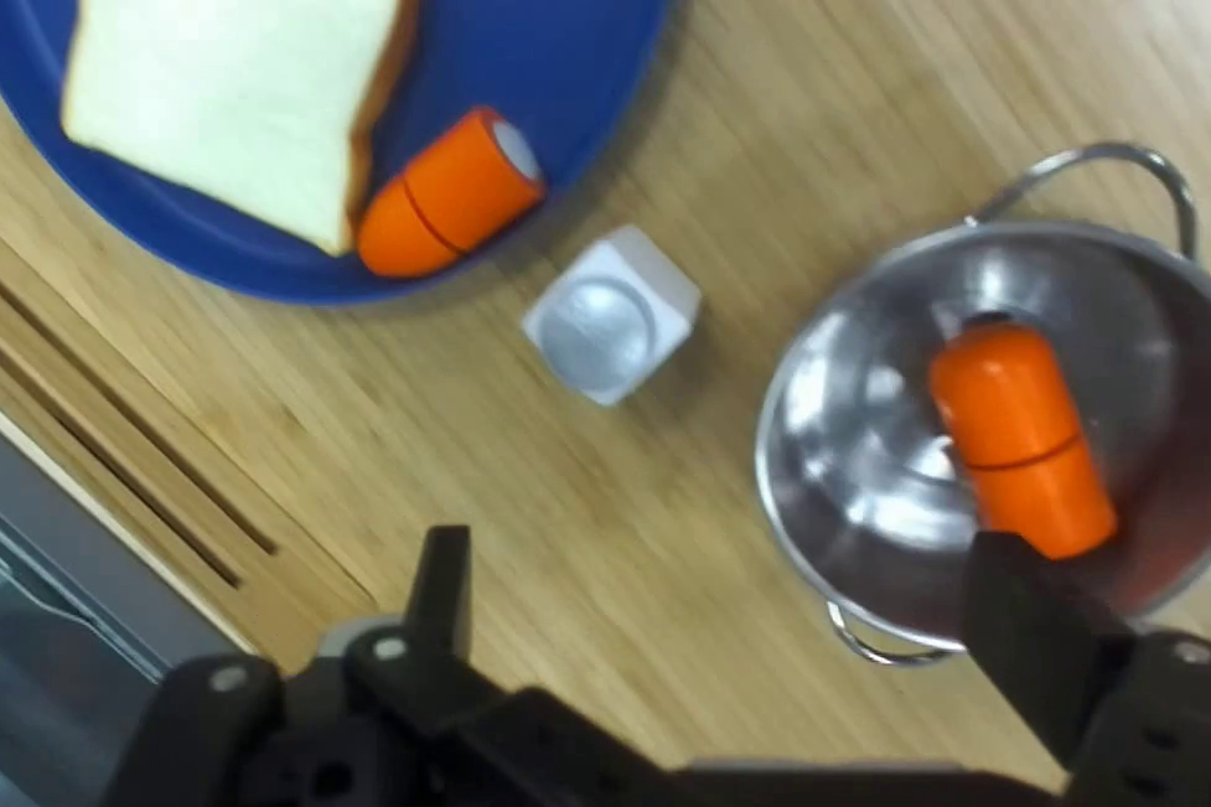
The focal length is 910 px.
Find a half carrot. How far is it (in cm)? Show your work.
Pixel: (1020, 433)
Endpoints: (974, 325), (1065, 558)
Apparent size = sqrt((1065 - 974)**2 + (558 - 325)**2) = 250 px
Actual size ~ 7.1 cm
Distance = focal length * actual size / apparent size = 910 * 7.1 / 250 = 25.8 cm
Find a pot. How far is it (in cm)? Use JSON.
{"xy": [1189, 410], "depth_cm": 24.9}
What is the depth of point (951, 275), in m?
0.27
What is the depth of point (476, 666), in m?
0.38
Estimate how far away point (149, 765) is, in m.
0.09
